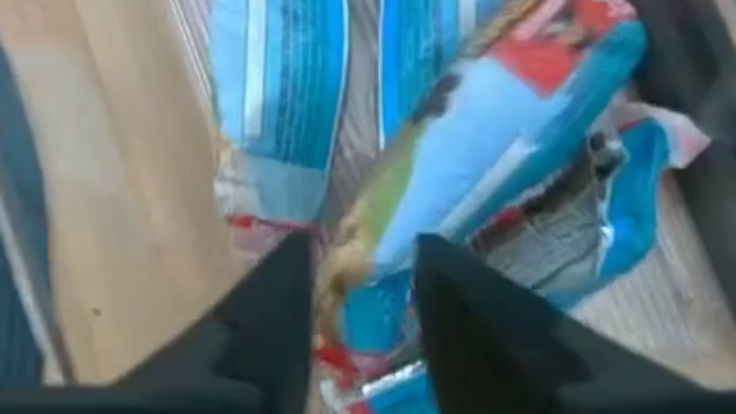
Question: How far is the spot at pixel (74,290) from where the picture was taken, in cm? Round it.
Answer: approx. 19 centimetres

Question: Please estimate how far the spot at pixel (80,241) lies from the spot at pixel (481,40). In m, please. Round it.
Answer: approx. 0.14 metres

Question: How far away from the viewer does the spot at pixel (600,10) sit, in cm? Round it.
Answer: approx. 15 centimetres

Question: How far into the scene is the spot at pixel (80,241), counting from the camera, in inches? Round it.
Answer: approx. 8 inches

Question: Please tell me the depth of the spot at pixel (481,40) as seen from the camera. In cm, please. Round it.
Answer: approx. 15 centimetres

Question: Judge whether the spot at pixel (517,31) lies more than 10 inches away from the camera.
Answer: no

